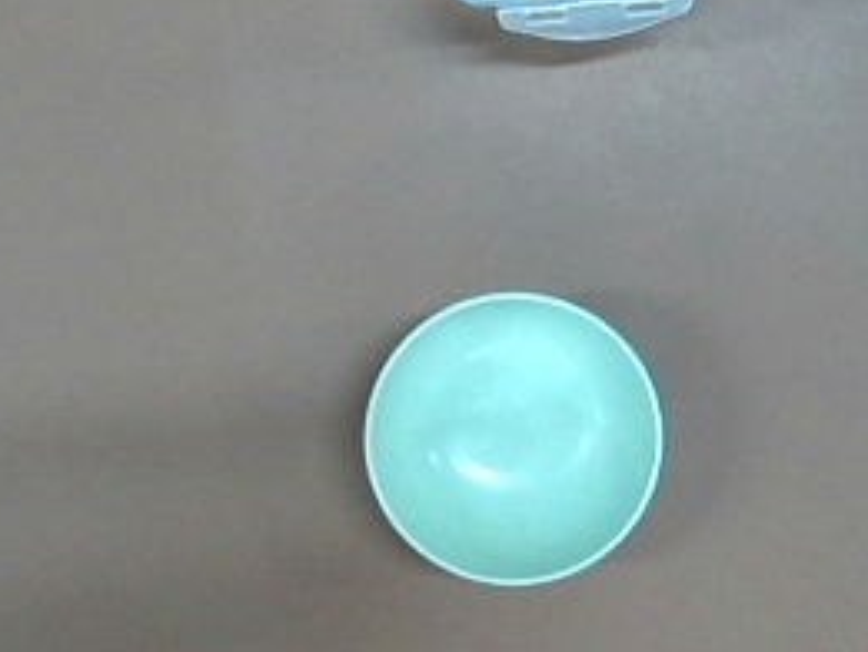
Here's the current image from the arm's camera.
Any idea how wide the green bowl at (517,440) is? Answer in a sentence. Width-wise, the green bowl at (517,440) comes in at 14 centimetres.
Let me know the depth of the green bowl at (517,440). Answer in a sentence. In this image, the depth of the green bowl at (517,440) is roughly 62 centimetres.
